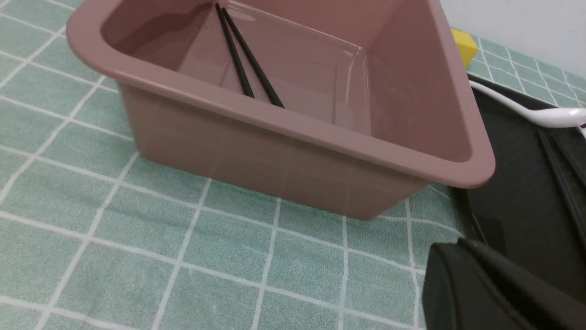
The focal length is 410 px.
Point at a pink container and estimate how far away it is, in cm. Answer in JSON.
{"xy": [379, 142], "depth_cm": 21.9}
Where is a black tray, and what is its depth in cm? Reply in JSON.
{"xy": [513, 213], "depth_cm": 36.0}
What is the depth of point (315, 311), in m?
0.245
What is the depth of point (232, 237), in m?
0.259
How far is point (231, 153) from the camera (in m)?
0.247
